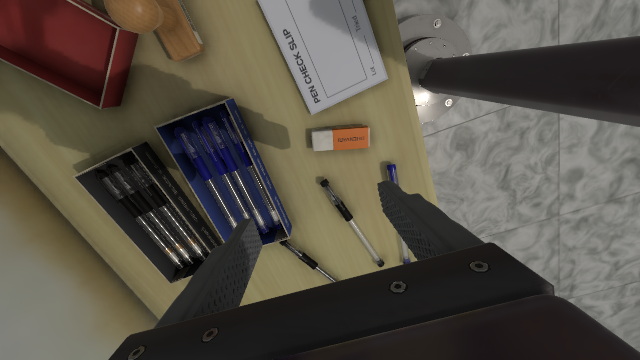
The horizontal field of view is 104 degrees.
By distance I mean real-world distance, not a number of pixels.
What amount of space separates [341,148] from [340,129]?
0.021 meters

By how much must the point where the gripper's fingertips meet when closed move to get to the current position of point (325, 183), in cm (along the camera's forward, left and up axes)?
(10.2, -0.7, 2.2)

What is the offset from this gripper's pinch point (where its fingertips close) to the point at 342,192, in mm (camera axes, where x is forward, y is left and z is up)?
(121, -29, 10)

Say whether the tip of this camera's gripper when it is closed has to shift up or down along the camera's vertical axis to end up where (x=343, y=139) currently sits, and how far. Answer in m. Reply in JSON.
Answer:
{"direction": "up", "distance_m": 0.069}

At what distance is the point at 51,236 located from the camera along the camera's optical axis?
0.304 metres

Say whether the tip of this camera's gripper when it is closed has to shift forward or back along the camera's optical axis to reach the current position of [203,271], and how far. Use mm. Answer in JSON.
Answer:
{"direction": "back", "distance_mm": 62}

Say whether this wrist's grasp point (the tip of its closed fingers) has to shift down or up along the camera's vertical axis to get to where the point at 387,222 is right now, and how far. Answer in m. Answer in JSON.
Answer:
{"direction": "down", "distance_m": 0.029}

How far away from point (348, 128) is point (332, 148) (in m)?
0.027

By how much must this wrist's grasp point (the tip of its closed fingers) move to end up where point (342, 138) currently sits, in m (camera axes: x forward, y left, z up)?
(0.083, -0.025, 0.070)

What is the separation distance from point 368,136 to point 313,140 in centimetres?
5.9

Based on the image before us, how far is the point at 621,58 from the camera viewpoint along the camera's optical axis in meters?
0.287

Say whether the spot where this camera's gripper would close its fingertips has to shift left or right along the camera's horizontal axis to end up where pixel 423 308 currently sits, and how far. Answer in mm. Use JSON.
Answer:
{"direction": "right", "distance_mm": 24}

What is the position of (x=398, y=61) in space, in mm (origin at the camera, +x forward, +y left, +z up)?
(248, -78, 118)

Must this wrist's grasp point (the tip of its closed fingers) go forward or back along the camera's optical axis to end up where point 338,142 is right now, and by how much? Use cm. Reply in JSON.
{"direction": "forward", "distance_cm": 8.5}

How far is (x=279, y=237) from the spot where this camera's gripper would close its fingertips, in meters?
0.139

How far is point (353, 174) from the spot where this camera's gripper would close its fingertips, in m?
0.123

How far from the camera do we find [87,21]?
0.232 m

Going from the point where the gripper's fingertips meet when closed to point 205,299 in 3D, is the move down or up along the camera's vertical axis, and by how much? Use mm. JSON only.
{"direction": "down", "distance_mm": 23}

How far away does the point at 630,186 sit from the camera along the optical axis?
1124 mm

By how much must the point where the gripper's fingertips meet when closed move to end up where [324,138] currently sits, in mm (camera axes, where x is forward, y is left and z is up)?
(83, -6, 70)
